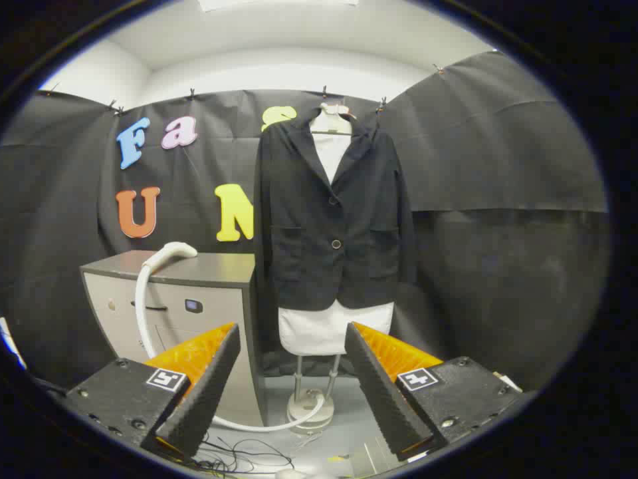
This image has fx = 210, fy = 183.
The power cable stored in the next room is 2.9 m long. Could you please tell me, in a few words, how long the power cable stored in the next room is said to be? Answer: 2.9 m
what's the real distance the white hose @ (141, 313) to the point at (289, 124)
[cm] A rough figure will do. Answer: Around 70 centimeters, point to point.
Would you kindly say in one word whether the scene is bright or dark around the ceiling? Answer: Bright
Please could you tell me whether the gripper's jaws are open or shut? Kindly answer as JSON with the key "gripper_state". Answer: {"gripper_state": "open"}
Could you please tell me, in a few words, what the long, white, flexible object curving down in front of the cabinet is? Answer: A white hose
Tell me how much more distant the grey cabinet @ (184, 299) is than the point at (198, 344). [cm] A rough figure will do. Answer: It's 30 centimeters deeper.
